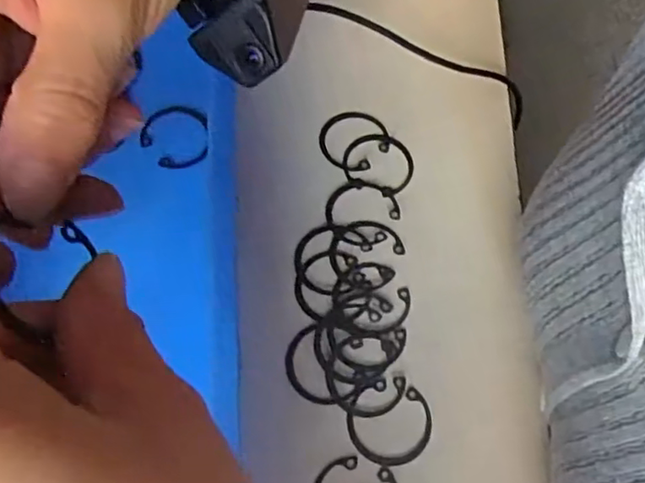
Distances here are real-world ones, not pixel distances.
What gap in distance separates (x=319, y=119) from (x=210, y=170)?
63 mm

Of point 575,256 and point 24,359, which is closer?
point 24,359

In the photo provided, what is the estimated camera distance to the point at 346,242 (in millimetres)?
302

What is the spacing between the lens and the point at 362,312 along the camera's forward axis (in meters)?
0.288

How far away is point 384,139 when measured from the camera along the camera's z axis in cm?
32.7

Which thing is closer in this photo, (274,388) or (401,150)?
(274,388)

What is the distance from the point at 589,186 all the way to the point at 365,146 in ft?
0.401

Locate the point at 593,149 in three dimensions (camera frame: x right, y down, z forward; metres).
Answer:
(0.104, -0.035, 0.241)

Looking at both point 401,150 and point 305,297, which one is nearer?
point 305,297

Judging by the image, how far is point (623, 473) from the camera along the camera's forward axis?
20.0cm

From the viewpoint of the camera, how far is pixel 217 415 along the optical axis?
27.2 centimetres

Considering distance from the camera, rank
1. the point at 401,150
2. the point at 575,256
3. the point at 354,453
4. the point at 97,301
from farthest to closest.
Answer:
1. the point at 401,150
2. the point at 354,453
3. the point at 575,256
4. the point at 97,301

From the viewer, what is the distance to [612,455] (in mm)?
206

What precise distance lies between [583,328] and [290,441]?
12.6 centimetres

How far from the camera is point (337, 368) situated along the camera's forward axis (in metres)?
0.277

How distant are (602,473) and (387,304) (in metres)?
0.114

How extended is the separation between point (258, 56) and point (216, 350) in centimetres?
13.4

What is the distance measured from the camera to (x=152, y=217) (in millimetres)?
307

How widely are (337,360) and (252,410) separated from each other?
0.140 feet

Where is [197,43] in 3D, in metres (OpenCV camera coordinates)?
(-0.045, -0.071, 0.226)

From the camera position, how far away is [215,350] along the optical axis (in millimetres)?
287

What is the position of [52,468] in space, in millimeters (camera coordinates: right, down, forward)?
(-41, 34, 95)

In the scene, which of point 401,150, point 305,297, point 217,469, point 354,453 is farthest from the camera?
point 401,150
